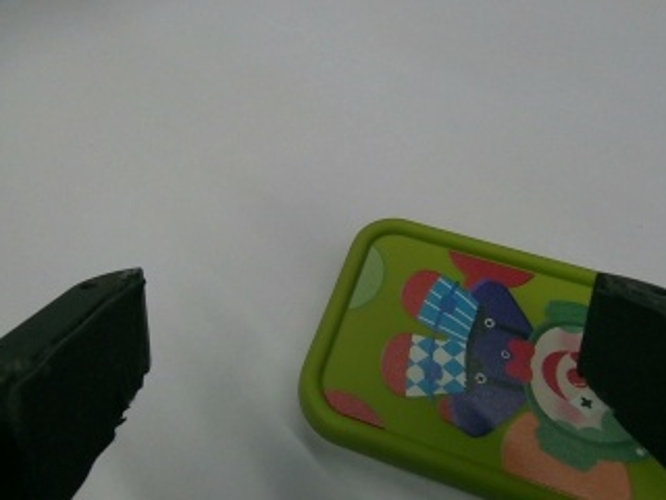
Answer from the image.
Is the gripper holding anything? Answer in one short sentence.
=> No, the gripper's jaws are open and don't appear to be holding anything.
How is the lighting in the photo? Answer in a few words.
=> Dim, with soft shadows
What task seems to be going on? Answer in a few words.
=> Possibly reaching to pick something up
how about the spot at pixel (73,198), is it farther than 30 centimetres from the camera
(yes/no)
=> No
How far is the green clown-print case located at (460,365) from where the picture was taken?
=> 12.5 centimetres
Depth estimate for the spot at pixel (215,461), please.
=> 12.0 centimetres
